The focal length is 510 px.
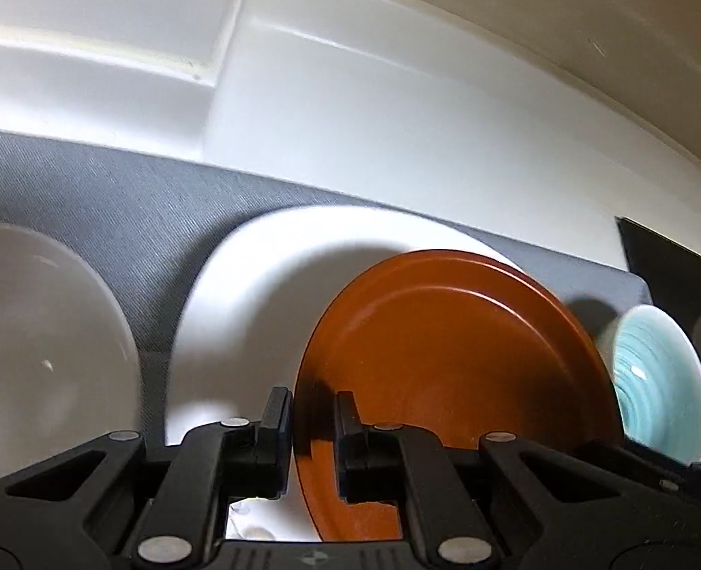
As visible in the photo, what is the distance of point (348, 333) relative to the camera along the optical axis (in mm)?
177

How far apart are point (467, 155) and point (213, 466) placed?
1.084ft

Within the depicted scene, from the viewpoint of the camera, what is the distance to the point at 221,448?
0.091 meters

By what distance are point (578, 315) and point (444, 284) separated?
17.6 centimetres

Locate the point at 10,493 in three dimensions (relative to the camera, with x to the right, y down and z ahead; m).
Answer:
(-0.055, 0.035, 0.064)

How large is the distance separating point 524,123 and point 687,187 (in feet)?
0.809

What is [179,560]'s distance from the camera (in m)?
0.056

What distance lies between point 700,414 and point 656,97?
0.296m

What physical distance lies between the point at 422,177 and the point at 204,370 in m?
0.206

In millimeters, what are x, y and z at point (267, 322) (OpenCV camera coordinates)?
(-36, 16, 218)

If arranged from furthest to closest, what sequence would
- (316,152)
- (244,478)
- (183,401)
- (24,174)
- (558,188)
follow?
(558,188) > (316,152) > (24,174) > (183,401) > (244,478)

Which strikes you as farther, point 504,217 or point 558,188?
point 558,188

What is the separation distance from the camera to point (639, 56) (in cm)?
36.6

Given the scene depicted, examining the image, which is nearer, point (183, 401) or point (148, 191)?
point (183, 401)

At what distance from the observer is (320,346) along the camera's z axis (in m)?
0.167

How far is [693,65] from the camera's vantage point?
361mm

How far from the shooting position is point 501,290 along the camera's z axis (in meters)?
0.210

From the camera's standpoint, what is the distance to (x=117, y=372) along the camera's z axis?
6.45 inches

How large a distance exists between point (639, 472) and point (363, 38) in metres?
0.340

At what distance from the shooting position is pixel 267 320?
0.717 feet

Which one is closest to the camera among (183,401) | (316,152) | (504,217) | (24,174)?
(183,401)

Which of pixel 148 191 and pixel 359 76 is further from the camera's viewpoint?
pixel 359 76

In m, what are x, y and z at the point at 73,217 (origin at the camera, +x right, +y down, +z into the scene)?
(-0.132, -0.032, 0.216)
